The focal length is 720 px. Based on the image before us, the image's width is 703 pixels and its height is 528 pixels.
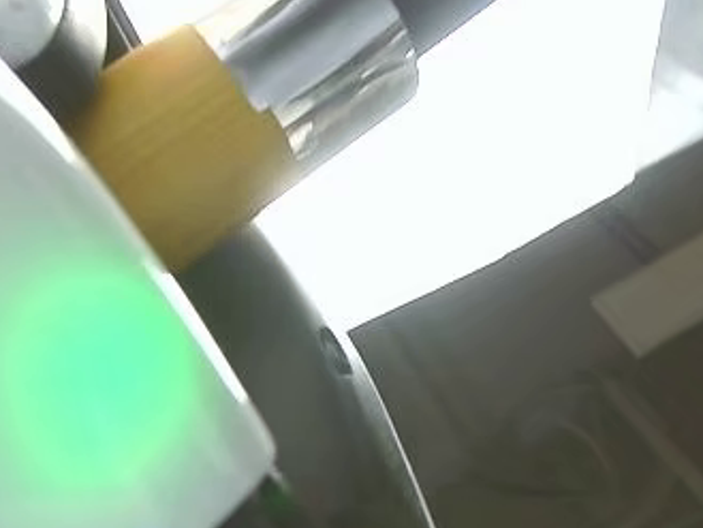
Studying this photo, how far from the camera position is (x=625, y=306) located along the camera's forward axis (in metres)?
1.87

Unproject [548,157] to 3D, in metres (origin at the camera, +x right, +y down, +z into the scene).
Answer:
(0.181, -0.100, 0.681)

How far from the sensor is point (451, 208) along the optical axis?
2.235 feet

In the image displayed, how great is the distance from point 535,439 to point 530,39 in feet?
5.21

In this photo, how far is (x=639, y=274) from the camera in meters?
1.87

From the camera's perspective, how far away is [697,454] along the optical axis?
72.61 inches

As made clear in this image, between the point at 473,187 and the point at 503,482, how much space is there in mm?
1470

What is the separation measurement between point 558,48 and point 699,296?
1449mm

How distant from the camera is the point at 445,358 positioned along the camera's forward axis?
2.07 metres

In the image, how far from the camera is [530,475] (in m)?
1.94

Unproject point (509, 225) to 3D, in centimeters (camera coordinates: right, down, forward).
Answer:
(15.9, -3.9, 74.5)

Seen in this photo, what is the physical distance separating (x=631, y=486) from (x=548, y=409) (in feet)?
0.90

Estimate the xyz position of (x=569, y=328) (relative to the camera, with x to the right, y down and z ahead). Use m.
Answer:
(0.588, 0.175, 2.005)

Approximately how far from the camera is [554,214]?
76.5 cm

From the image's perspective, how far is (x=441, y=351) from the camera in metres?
2.08

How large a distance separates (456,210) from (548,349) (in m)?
1.42

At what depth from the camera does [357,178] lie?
0.59 m
